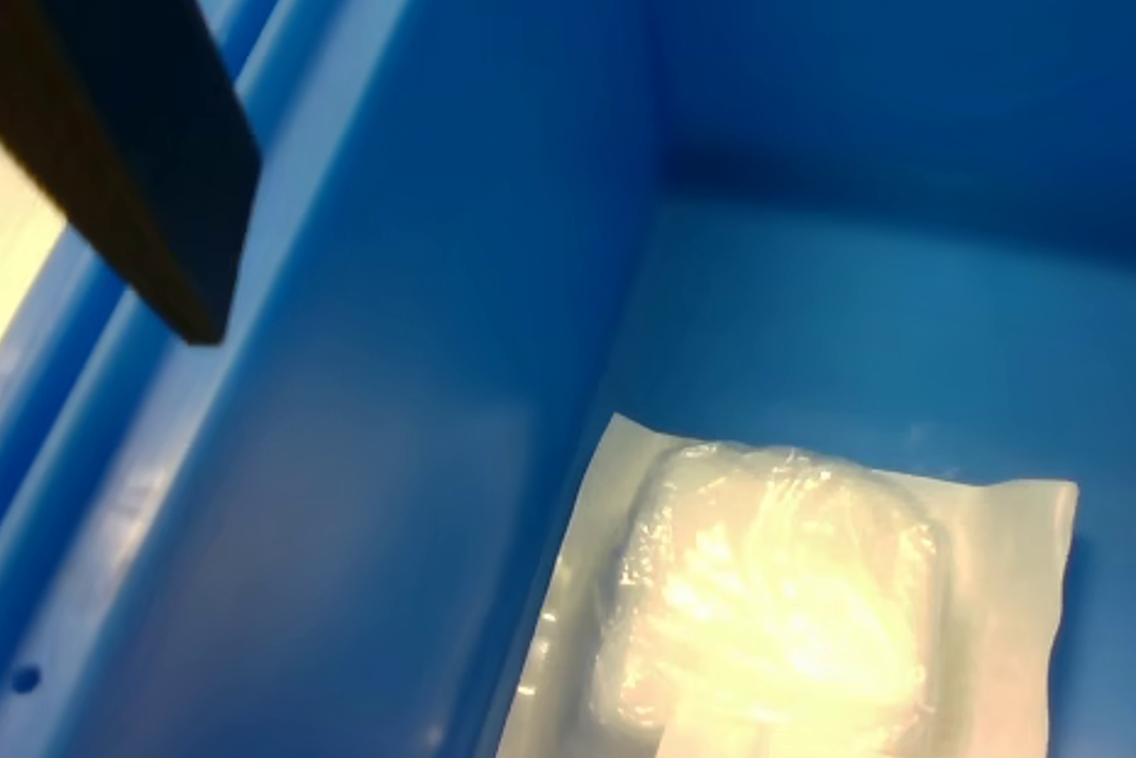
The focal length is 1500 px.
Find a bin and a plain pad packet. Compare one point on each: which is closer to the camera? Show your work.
Bin: pixel (839, 99), depth: about 29.1 cm
Plain pad packet: pixel (866, 610), depth: about 24.3 cm
Comparison: 24.3 < 29.1
Answer: plain pad packet
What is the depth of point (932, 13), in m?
0.265
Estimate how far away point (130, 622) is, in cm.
14.6
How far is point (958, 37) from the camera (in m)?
0.269
